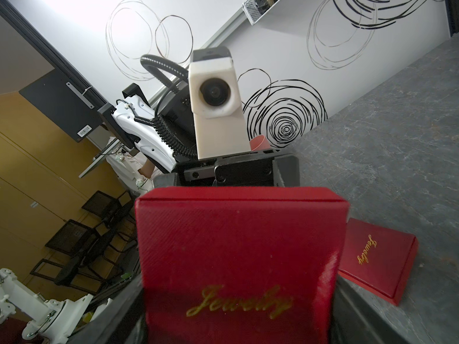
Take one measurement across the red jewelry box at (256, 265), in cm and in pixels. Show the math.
Physical size: about 7.6 cm
Edges: (141, 265), (337, 265)
Size in the image = 337 - 141 = 196 px
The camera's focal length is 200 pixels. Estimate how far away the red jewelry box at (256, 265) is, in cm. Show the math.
Distance = focal length * physical size / size in the image = 200 * 7.6 / 196 = 7.8 cm
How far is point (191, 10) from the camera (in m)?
0.567
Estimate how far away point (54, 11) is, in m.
0.576
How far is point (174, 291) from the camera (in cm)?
7.7
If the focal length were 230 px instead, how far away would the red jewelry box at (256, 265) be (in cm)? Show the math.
Distance = focal length * physical size / size in the image = 230 * 7.6 / 196 = 8.9 cm
